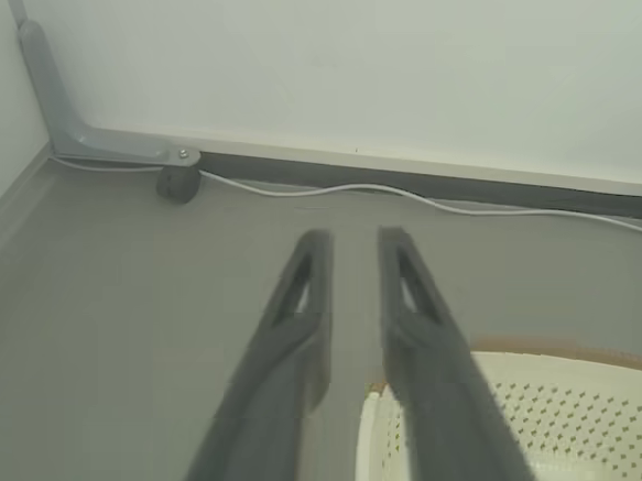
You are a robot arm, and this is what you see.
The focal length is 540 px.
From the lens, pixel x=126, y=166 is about 0.867 meters away.
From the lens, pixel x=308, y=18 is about 0.684 meters away.
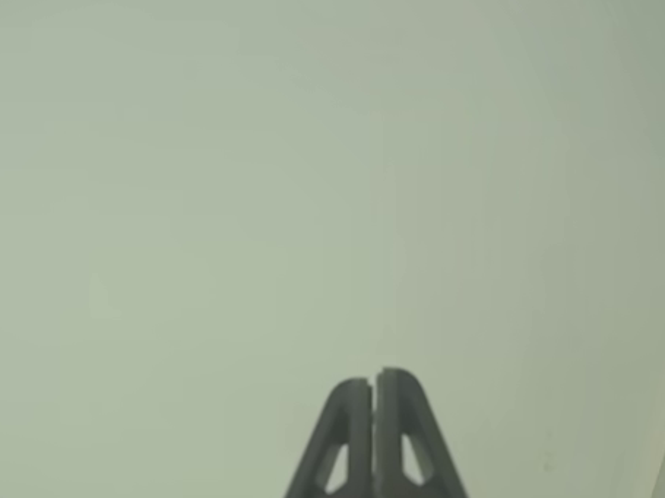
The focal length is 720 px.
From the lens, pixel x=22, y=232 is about 0.673 meters away.
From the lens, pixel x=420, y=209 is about 0.696 meters away.
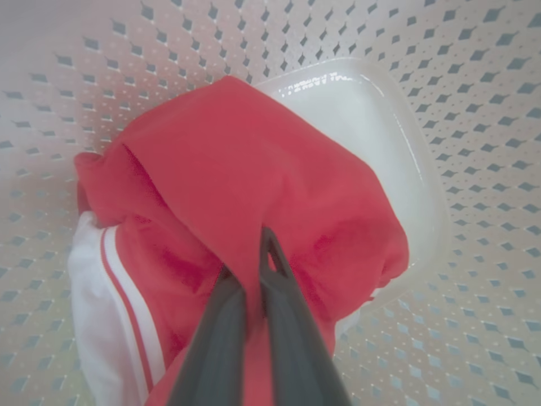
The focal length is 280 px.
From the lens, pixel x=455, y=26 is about 0.141 meters away.
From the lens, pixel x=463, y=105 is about 0.159 meters away.
